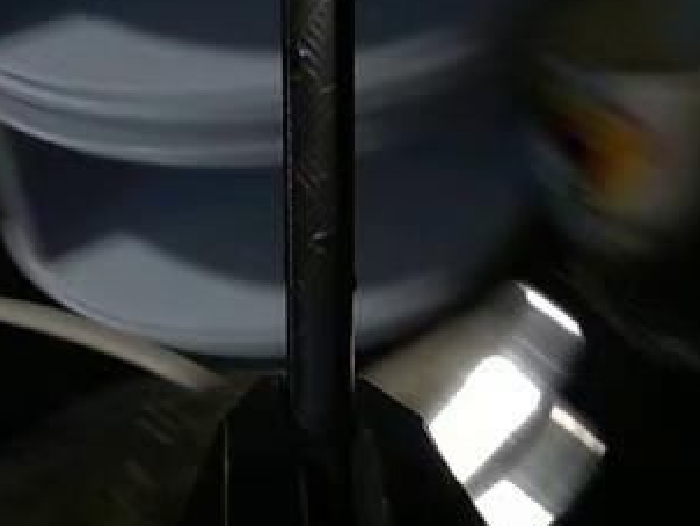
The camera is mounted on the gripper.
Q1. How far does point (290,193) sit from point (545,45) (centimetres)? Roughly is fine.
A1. approximately 30 centimetres

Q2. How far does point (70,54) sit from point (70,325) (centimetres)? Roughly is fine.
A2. approximately 10 centimetres

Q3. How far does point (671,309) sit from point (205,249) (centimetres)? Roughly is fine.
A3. approximately 18 centimetres

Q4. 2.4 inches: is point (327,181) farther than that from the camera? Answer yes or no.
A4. yes

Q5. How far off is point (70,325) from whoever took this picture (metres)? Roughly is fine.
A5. approximately 0.35 metres

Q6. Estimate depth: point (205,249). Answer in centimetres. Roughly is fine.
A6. approximately 39 centimetres

